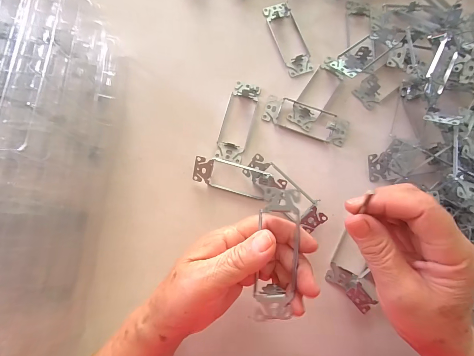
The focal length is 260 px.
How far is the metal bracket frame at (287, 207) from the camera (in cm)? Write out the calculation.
Edge pixels: (282, 189), (272, 319)
True size ≈ 11.1 cm
Apparent size = √((282 − 272)² + (319 − 189)²) = 130 px
Depth = focal length × true size ÷ apparent size = 260 × 11.1 ÷ 130 = 22.2 cm
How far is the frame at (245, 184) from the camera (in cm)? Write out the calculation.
Edge pixels: (194, 161), (287, 186)
True size ≈ 11.3 cm
Apparent size = √((287 − 194)² + (186 − 161)²) = 96 px
Depth = focal length × true size ÷ apparent size = 260 × 11.3 ÷ 96 = 30.6 cm
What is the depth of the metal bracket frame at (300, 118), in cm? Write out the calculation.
Edge pixels: (264, 106), (346, 134)
True size ≈ 10.7 cm
Apparent size = √((346 − 264)² + (134 − 106)²) = 87 px
Depth = focal length × true size ÷ apparent size = 260 × 10.7 ÷ 87 = 32.0 cm
